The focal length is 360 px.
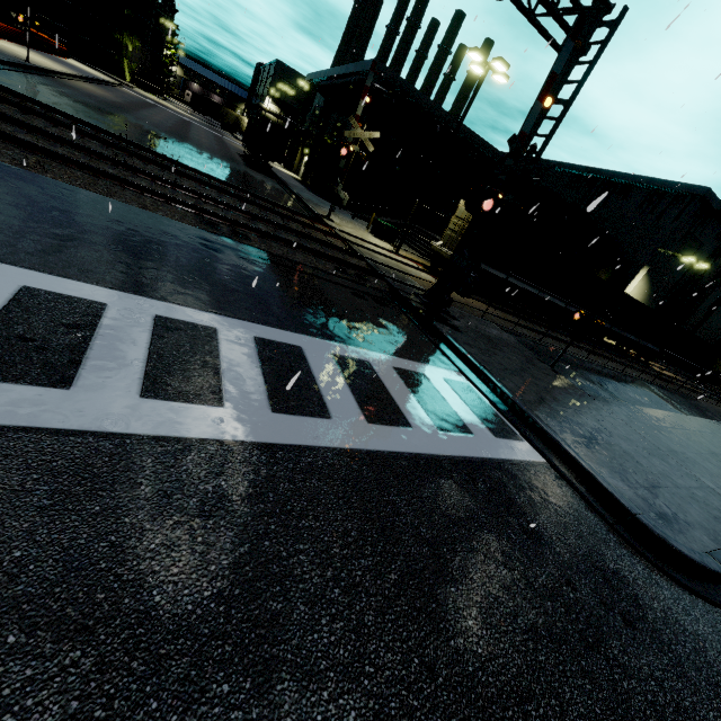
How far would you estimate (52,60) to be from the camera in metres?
30.4

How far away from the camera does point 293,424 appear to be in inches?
173

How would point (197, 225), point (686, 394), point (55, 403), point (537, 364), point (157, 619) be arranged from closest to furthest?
point (157, 619), point (55, 403), point (197, 225), point (537, 364), point (686, 394)

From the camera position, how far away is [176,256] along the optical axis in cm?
719

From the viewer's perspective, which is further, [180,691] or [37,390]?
[37,390]

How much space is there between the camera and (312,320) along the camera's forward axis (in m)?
7.47

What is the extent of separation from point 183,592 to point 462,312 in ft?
44.1

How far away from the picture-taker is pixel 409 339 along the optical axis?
9.23 metres

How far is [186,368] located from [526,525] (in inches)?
188

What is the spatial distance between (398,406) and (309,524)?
2969 millimetres

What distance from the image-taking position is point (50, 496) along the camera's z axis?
8.37ft

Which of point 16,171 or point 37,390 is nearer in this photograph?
point 37,390

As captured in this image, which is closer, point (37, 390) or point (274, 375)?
point (37, 390)

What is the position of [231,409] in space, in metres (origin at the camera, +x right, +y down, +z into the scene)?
(-1.48, 0.56, 4.12)

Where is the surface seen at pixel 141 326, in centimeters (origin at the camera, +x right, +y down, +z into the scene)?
(-287, -45, 472)

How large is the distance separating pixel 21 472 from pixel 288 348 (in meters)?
3.74

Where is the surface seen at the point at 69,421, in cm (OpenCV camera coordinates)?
(-251, 53, 310)

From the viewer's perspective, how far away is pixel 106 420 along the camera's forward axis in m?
3.28

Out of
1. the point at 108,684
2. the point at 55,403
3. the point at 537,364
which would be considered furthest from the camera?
the point at 537,364

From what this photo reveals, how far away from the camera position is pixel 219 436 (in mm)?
3701

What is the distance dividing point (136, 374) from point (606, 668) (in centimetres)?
550

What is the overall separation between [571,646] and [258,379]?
4.42m

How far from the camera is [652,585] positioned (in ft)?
15.8
